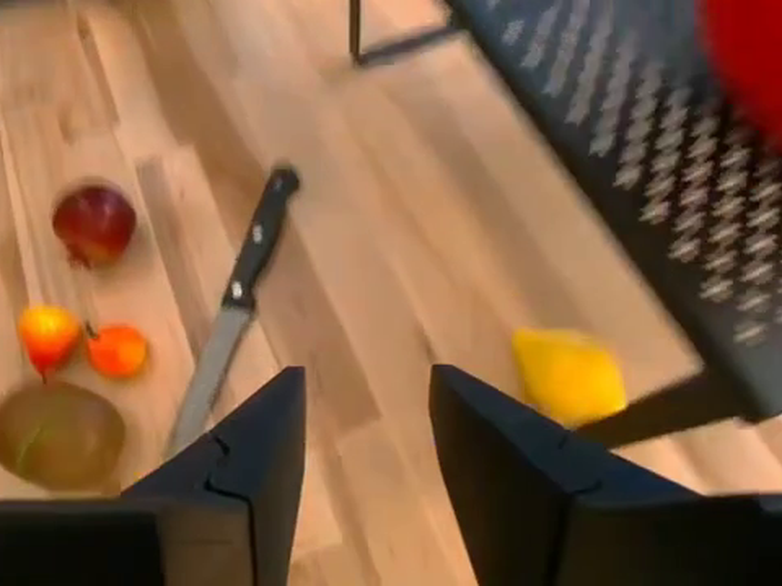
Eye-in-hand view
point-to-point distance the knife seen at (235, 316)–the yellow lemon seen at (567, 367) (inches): 7.2
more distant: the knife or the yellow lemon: knife
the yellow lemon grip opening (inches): 1.8
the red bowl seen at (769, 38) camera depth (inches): 6.1
